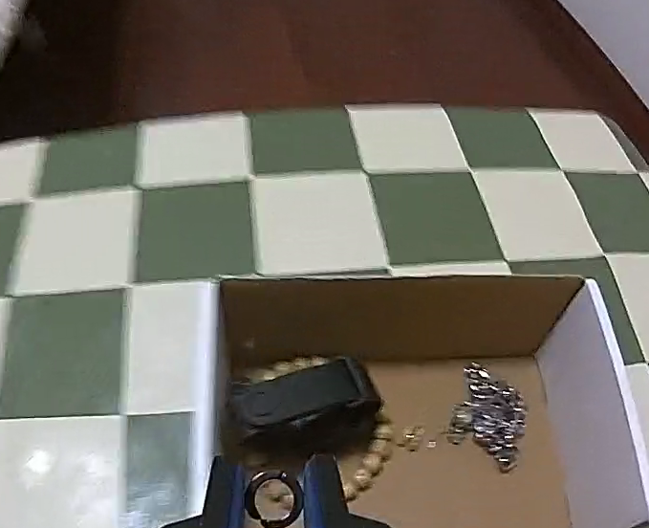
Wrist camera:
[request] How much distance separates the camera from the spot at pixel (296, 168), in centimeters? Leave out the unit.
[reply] 38
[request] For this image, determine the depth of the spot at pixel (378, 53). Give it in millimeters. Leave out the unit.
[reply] 1265
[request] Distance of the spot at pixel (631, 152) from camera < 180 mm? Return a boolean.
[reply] False
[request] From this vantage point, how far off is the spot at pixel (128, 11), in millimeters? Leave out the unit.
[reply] 1353
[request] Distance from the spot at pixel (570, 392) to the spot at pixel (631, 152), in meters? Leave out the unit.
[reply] 0.26
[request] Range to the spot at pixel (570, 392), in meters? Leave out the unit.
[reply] 0.27
